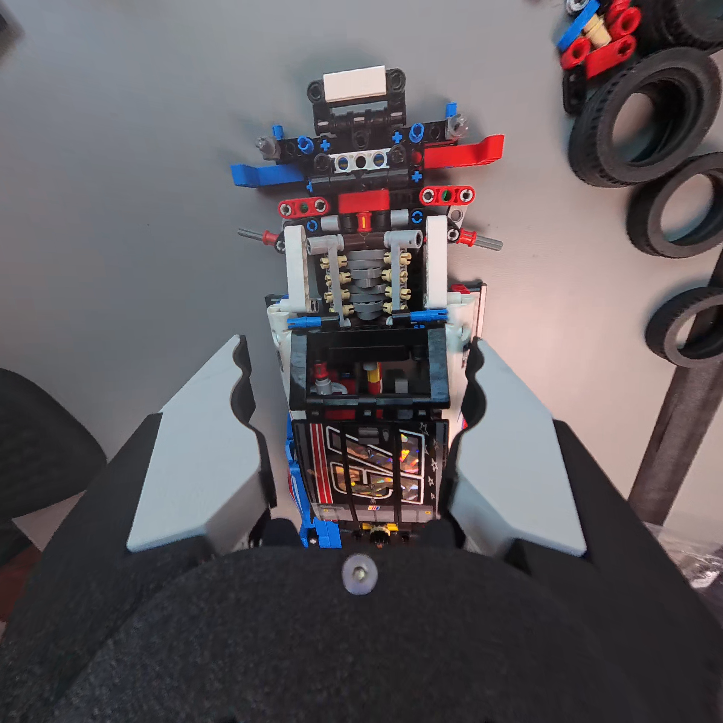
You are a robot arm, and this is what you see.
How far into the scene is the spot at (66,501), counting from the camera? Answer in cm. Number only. 29.7
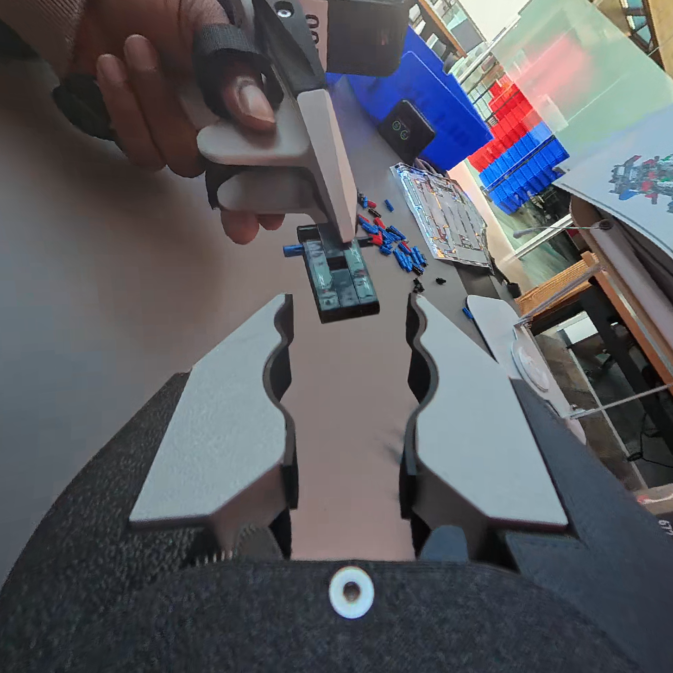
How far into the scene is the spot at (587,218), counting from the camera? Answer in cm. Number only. 40.4
